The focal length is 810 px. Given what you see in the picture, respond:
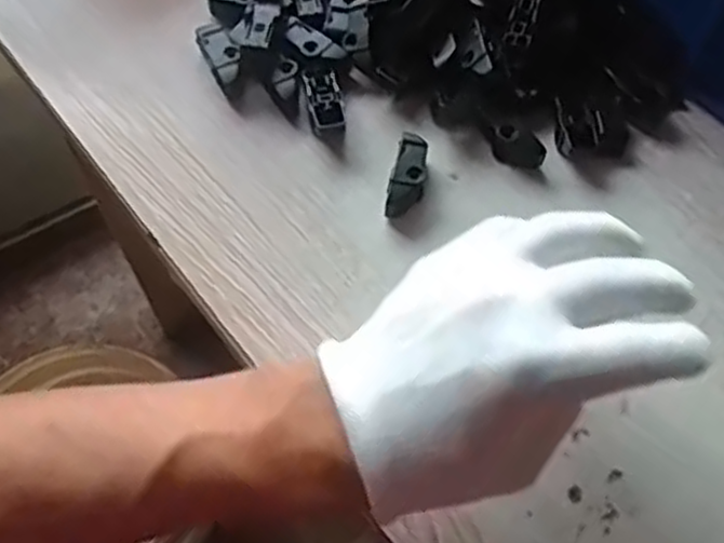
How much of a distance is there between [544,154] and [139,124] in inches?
8.83

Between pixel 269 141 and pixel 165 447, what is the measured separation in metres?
0.20

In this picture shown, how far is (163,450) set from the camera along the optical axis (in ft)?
1.00

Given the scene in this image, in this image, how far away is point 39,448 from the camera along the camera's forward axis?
30.8cm

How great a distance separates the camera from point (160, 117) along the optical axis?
45.7cm

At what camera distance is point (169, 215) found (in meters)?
0.42

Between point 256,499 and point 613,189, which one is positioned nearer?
point 256,499

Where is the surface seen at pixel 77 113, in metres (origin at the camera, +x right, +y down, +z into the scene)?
(-0.156, -0.087, 0.453)

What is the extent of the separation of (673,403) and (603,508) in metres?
0.06

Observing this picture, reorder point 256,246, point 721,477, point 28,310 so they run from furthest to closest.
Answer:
point 28,310 → point 256,246 → point 721,477

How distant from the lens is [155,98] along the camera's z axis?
46.7 cm

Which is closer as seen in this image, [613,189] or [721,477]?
[721,477]

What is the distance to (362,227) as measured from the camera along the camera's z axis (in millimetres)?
424

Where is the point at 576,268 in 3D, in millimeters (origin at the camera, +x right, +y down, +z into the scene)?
(80, -1, 299)

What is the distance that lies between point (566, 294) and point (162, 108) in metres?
0.27

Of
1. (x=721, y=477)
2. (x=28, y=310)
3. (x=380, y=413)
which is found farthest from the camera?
(x=28, y=310)

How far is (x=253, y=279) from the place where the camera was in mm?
409

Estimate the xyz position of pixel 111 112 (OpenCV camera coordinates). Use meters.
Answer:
(-0.140, -0.089, 0.460)

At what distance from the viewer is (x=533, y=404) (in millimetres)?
278

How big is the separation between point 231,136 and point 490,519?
0.24 metres

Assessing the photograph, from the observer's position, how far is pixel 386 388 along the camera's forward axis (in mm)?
289

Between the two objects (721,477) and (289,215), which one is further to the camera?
(289,215)

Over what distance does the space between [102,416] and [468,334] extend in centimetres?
14.4
